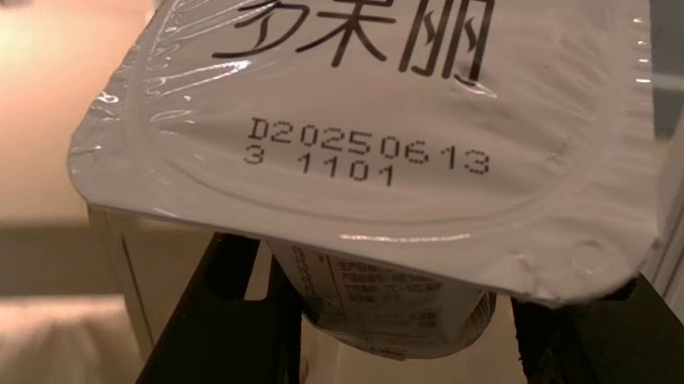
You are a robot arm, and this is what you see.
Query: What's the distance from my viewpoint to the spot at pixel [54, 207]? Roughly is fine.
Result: 18 in or so.
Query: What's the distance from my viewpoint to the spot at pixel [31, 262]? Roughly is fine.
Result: 19 in or so.
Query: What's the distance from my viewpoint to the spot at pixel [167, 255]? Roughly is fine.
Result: 19 in or so.
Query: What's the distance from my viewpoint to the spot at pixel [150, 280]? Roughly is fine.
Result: 20 in or so.
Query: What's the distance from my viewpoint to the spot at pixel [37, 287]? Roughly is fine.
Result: 20 in or so.
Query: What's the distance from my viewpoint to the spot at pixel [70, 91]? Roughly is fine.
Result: 25 in or so.
